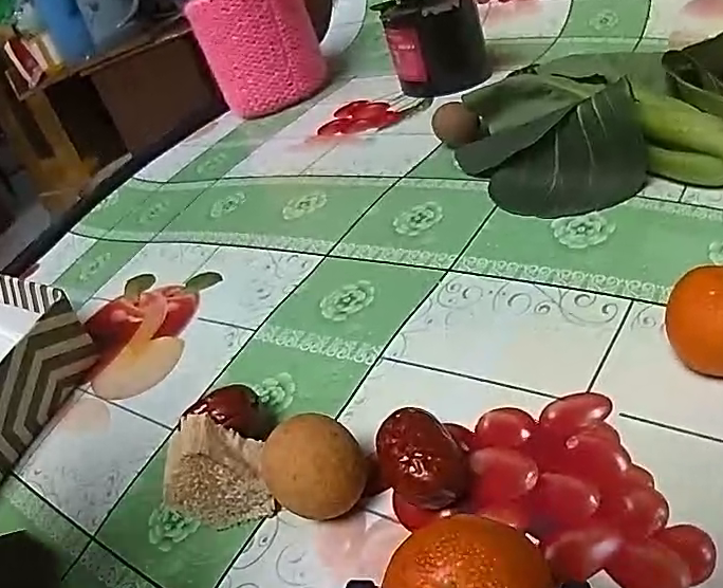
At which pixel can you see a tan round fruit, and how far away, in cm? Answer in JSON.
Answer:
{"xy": [314, 466], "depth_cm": 15.3}

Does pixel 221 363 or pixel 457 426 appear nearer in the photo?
pixel 457 426

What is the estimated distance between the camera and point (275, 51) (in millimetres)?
428

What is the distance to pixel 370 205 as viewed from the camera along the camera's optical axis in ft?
0.948

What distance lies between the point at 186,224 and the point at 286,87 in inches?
5.87

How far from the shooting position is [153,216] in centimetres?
38.1

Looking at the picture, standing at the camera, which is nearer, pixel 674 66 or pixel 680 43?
pixel 674 66

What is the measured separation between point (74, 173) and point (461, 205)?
2.093m

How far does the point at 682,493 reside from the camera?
13.2 cm

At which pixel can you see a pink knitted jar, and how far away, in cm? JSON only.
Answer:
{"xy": [256, 25], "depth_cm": 41.5}

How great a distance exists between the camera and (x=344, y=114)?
402mm

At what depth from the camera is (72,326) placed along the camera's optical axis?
0.257 metres

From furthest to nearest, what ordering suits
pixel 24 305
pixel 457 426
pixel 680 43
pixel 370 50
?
pixel 370 50 → pixel 680 43 → pixel 24 305 → pixel 457 426

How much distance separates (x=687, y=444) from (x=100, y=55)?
5.529 feet

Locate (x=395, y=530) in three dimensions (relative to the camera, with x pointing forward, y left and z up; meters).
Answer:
(0.153, -0.008, -0.058)

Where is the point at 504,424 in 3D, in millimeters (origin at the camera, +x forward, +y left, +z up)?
(167, -38, -34)

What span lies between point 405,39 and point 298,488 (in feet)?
0.961

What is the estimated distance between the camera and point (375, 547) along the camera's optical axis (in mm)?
151

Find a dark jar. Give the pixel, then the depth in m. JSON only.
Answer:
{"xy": [436, 41], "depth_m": 0.360}

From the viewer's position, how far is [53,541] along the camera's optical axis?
19.4 cm
